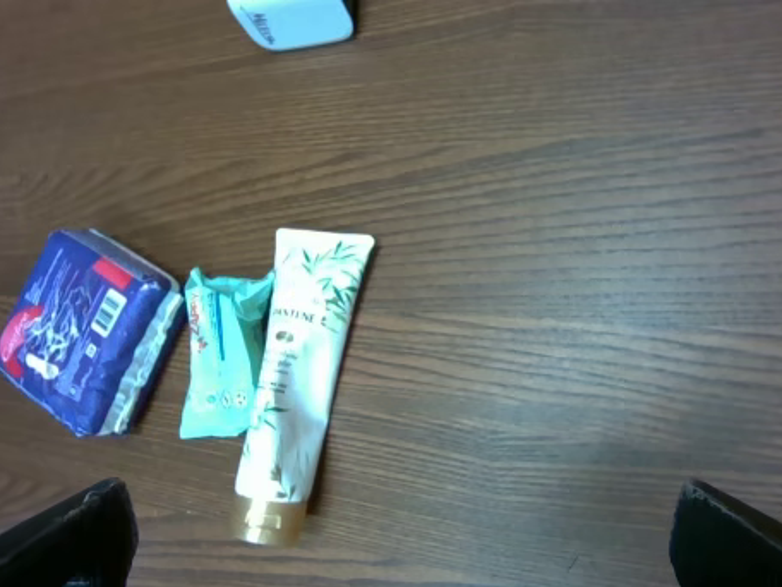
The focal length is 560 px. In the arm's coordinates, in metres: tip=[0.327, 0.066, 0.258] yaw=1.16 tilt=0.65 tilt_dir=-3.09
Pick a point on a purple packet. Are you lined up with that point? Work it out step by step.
Purple packet: pixel (93, 320)
Where the gripper would land if it went straight down: (541, 421)
Gap right in the picture ≈ -0.315 m
Gap up in the picture ≈ 0.069 m
Picture right, in the arm's axes = (cos(yaw), sin(yaw)) = (cos(1.16), sin(1.16)) = (0.399, 0.917)
Picture up, in the arm's axes = (-sin(yaw), cos(yaw)) = (-0.917, 0.399)
Move = gap right × picture right + gap up × picture up = -0.315 × (0.399, 0.917) + 0.069 × (-0.917, 0.399) = (-0.189, -0.261) m
New position = tip + move = (0.327, 0.066) + (-0.189, -0.261) = (0.138, -0.195) m
Distance to move = √((-0.189)² + (-0.261)²) = 0.322 m
Lined up (within 0.02 m)? 0.322 ≥ 0.02, so no
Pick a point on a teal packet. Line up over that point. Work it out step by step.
Teal packet: pixel (227, 301)
Where the gripper would land if it went straight down: (541, 421)
Gap right in the picture ≈ -0.213 m
Gap up in the picture ≈ 0.082 m
Picture right, in the arm's axes = (cos(yaw), sin(yaw)) = (cos(1.16), sin(1.16)) = (0.399, 0.917)
Picture up, in the arm's axes = (-sin(yaw), cos(yaw)) = (-0.917, 0.399)
Move = gap right × picture right + gap up × picture up = -0.213 × (0.399, 0.917) + 0.082 × (-0.917, 0.399) = (-0.160, -0.163) m
New position = tip + move = (0.327, 0.066) + (-0.160, -0.163) = (0.167, -0.097) m
Distance to move = √((-0.160)² + (-0.163)²) = 0.228 m
Already lined up (within 0.02 m)? 0.228 ≥ 0.02, so no
